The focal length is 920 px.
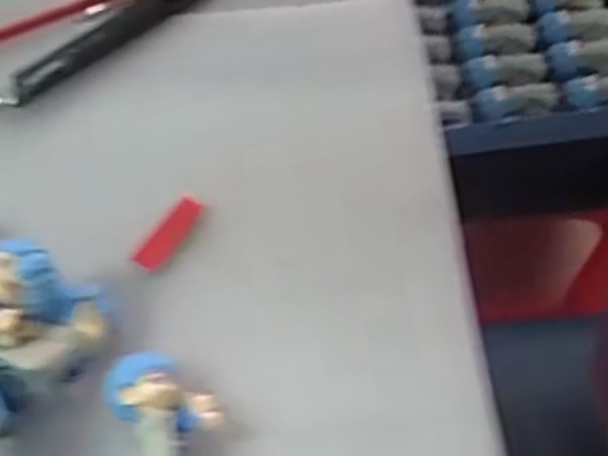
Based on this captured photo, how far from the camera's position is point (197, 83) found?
0.415 metres

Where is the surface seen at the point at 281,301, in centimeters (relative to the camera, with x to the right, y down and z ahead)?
(-0.9, 3.0, 37.4)

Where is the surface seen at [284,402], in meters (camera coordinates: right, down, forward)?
(-0.008, 0.067, 0.356)

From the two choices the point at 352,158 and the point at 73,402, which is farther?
the point at 352,158

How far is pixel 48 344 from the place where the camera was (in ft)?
1.057

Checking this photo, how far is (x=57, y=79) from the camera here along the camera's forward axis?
1.320 ft

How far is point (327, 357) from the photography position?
36.5 centimetres

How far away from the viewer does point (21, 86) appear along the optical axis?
1.302 feet

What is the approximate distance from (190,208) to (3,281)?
3.71 inches

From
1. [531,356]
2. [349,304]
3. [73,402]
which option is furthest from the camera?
[531,356]

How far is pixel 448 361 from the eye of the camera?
0.363m

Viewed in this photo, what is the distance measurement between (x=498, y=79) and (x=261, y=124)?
369mm

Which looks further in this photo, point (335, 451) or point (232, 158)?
point (232, 158)

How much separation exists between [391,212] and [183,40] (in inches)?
4.99

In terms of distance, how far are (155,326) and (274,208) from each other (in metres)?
0.074

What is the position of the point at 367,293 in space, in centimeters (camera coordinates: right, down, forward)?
(2.5, 2.7, 37.6)

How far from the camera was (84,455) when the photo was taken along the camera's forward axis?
338 millimetres

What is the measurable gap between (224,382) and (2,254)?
100mm

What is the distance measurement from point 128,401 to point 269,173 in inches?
4.89

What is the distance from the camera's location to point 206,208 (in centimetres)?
38.5

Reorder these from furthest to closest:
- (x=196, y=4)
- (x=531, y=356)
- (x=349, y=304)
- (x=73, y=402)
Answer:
1. (x=531, y=356)
2. (x=196, y=4)
3. (x=349, y=304)
4. (x=73, y=402)

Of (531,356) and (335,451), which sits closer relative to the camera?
(335,451)

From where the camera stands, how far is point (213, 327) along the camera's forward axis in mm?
365
